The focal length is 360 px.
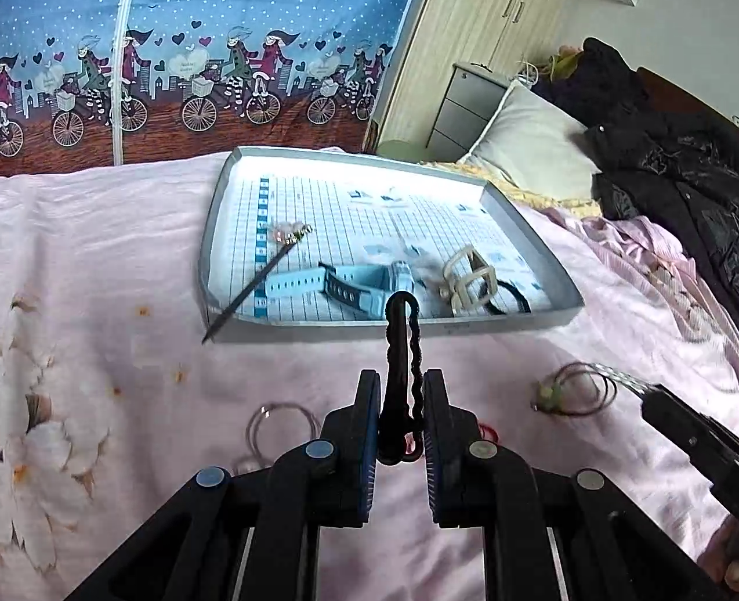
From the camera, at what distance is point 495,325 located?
29.2 centimetres

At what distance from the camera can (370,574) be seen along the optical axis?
0.148 m

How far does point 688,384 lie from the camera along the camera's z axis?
0.928 ft

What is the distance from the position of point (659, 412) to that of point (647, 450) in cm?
15.0

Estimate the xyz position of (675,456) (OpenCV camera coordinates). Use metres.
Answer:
(0.282, 0.152, 0.217)

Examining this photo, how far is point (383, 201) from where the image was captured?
41.9 cm

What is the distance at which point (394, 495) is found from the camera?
0.621 ft

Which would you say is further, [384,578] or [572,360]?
[572,360]

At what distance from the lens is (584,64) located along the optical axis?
0.818 m

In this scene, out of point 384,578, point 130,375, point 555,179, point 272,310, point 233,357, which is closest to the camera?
point 384,578

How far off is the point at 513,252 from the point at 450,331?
0.196 meters

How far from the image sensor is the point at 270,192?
14.56 inches

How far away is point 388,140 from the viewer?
1.184 m

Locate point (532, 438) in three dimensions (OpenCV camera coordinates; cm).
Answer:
(12.4, 10.8, 24.0)

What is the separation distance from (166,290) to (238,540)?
0.229 metres

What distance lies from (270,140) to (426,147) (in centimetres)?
61.5

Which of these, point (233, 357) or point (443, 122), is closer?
point (233, 357)

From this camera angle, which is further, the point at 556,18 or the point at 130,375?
the point at 556,18

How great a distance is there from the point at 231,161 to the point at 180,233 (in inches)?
4.37

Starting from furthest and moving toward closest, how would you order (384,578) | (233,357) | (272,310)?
(272,310) → (233,357) → (384,578)

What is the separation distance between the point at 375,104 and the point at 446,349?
1.027 m

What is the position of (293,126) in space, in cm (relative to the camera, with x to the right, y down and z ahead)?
(-22.5, -49.4, 92.3)

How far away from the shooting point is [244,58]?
27.01 inches
